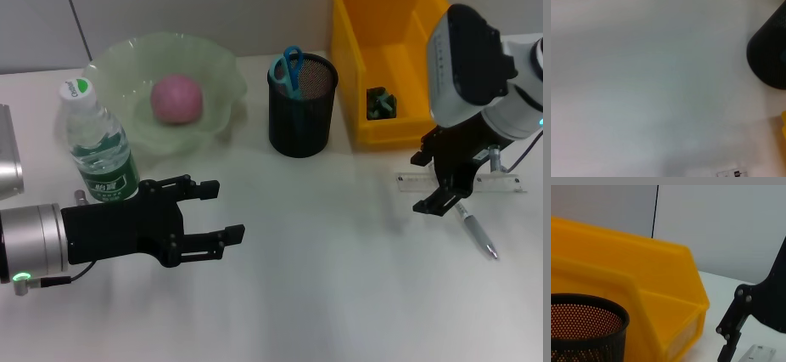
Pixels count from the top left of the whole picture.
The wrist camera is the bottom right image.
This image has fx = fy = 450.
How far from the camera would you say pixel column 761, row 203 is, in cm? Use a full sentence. Measured from the camera, pixel column 761, row 203 is 82.4 centimetres away.
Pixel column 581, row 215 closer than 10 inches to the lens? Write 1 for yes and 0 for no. 0
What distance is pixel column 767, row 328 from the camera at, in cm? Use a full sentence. Along the camera's viewing axis, pixel column 767, row 328 is 62.0 centimetres out.
